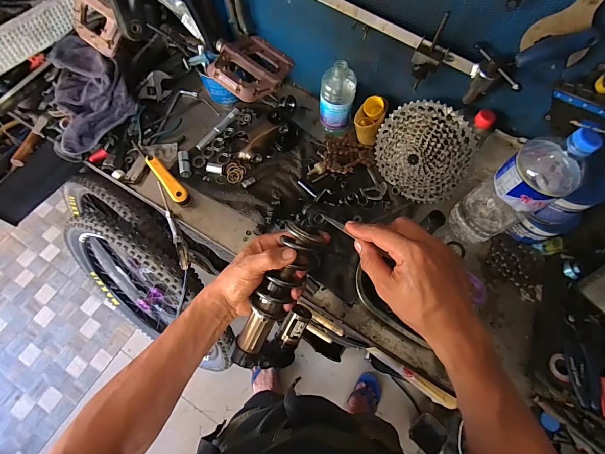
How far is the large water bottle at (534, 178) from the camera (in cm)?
53.0
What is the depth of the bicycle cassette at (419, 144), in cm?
61.7
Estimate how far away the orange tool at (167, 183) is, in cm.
66.1
